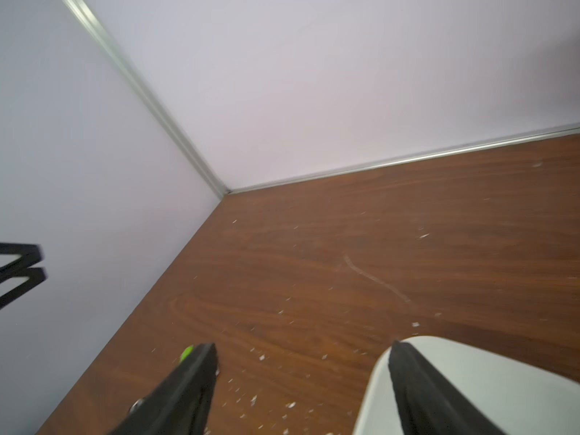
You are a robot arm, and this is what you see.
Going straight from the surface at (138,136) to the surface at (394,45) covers seventy centimetres.
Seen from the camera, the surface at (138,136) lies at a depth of seventy-two centimetres.
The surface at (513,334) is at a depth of twenty-four centimetres.
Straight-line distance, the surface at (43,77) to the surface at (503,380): ninety-six centimetres.
